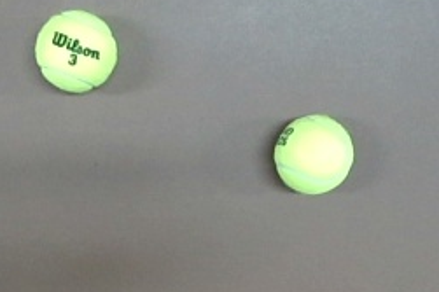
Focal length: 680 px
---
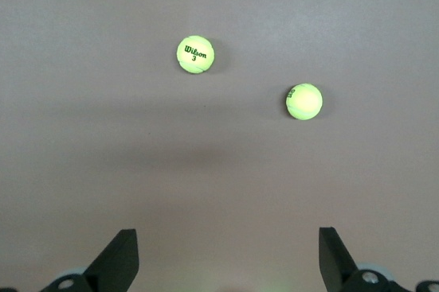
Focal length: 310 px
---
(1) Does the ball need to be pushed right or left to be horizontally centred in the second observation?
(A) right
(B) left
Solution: B
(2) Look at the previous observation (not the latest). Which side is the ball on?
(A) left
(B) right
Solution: A
